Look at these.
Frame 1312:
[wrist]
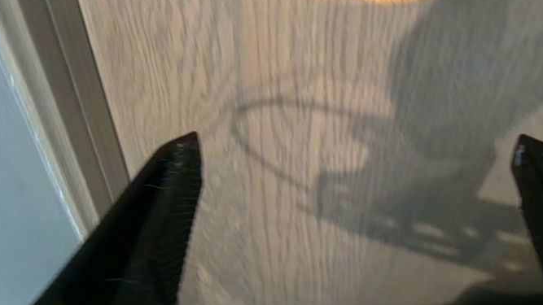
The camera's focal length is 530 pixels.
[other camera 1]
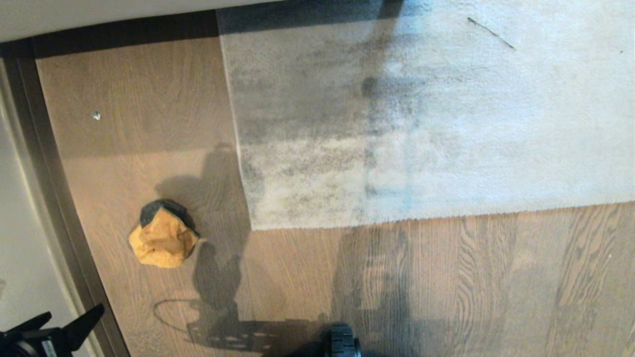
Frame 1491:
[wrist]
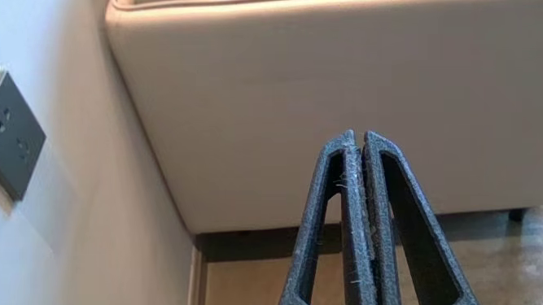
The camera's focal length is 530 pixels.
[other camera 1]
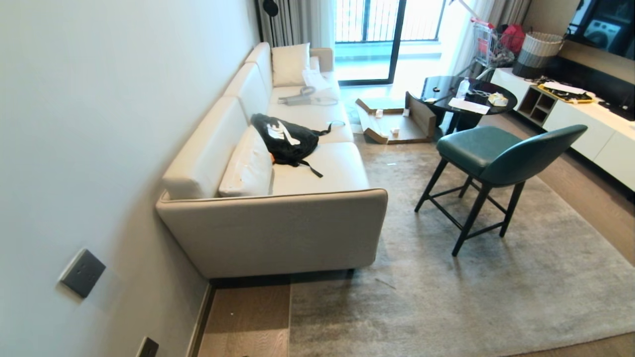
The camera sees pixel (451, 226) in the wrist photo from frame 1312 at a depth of 49.2 cm.
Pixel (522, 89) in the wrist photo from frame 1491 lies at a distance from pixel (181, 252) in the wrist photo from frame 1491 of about 69.7 cm.
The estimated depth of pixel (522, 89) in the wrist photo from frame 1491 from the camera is 83.5 cm.
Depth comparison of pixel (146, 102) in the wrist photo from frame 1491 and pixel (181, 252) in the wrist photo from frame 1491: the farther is pixel (181, 252) in the wrist photo from frame 1491.
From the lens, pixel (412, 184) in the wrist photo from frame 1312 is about 46.4 cm away.
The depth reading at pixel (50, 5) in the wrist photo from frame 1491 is 60.1 cm.
